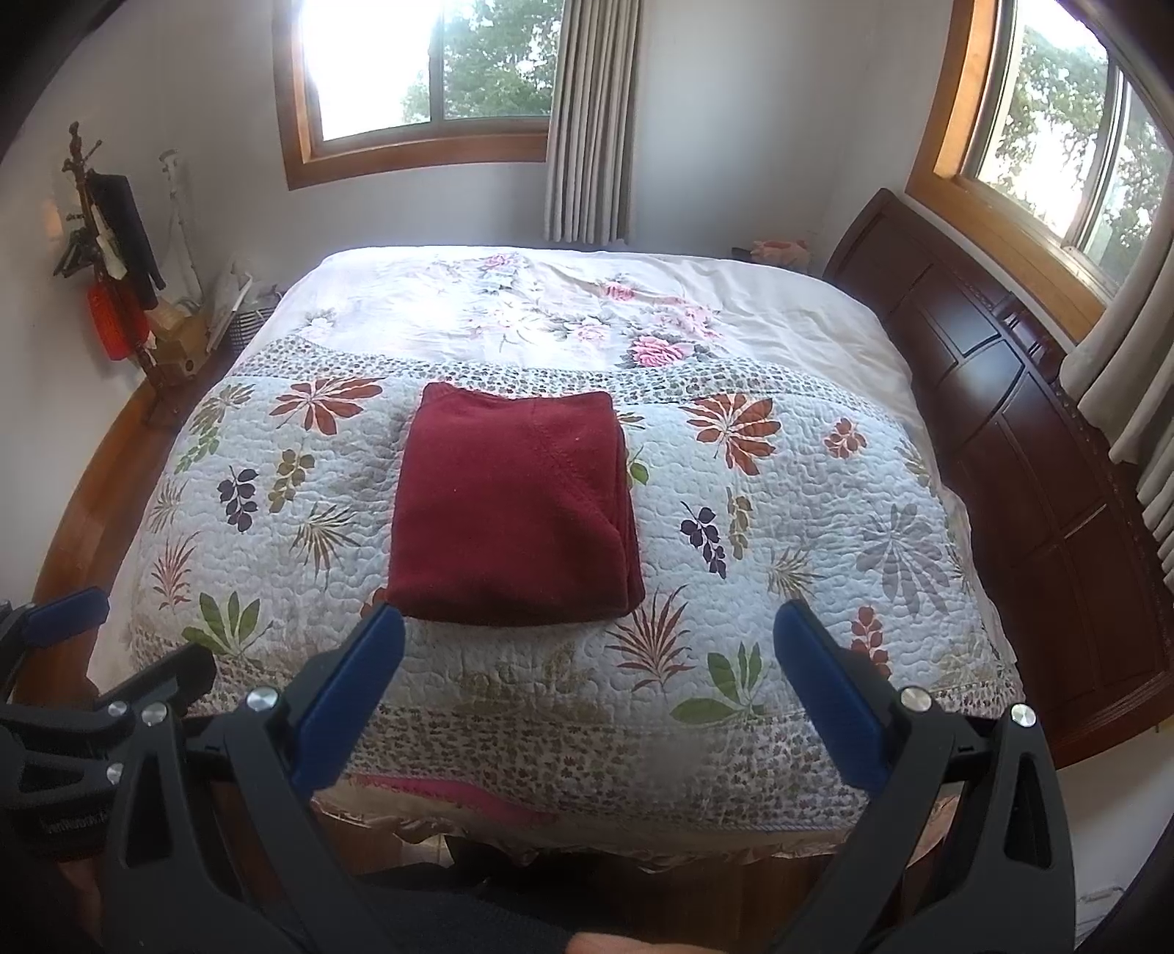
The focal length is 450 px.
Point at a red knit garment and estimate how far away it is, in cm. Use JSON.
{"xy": [511, 521], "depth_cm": 40.0}
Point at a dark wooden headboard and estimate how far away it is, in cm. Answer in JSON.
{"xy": [960, 319], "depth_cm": 84.1}
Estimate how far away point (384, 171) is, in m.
1.557
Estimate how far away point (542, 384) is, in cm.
73.6
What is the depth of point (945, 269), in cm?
88.7
